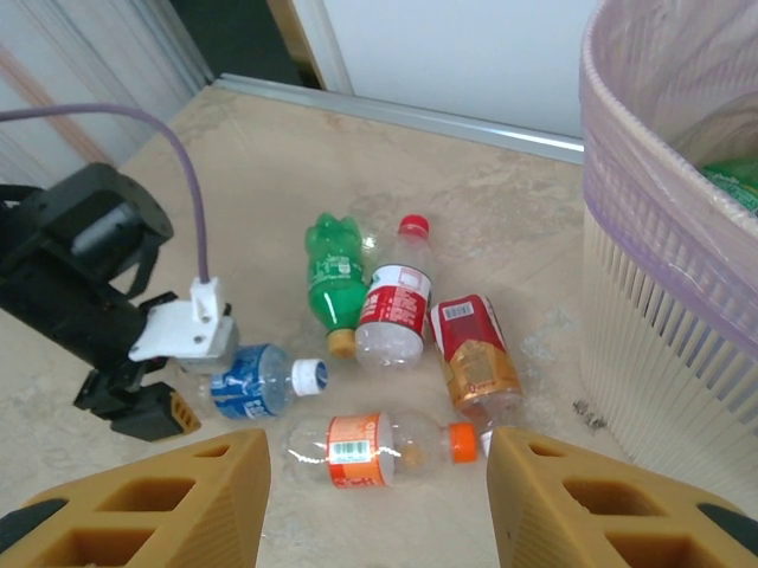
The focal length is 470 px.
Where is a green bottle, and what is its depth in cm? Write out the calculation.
Position in the image: (338, 289)
Edges: (309, 287), (365, 283)
Span in the image = sqrt((365 - 309)^2 + (287 - 283)^2) = 56 px
Real span: about 5.5 cm
Depth = focal length * real span / span in the image = 470 * 5.5 / 56 = 46.2 cm
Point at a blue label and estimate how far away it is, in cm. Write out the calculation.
Position in the image: (235, 389)
Edges: (238, 351), (243, 417)
Span in the image = sqrt((243 - 238)^2 + (417 - 351)^2) = 66 px
Real span: about 5.6 cm
Depth = focal length * real span / span in the image = 470 * 5.6 / 66 = 39.9 cm
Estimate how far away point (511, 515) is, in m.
0.080
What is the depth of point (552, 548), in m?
0.062
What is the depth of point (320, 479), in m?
0.385
